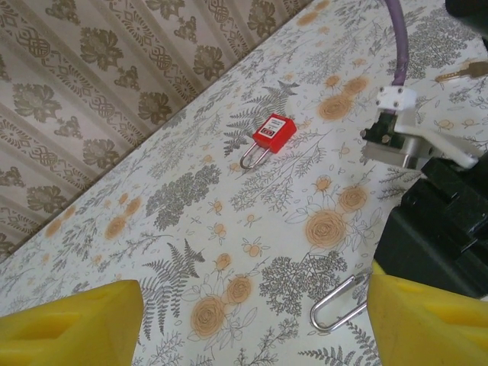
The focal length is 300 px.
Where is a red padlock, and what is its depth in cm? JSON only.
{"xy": [278, 129], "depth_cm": 38.1}
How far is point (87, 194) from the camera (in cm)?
56.3
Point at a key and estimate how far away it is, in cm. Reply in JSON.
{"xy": [471, 70], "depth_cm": 31.9}
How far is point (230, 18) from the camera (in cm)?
57.0
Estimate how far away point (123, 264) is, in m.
0.403
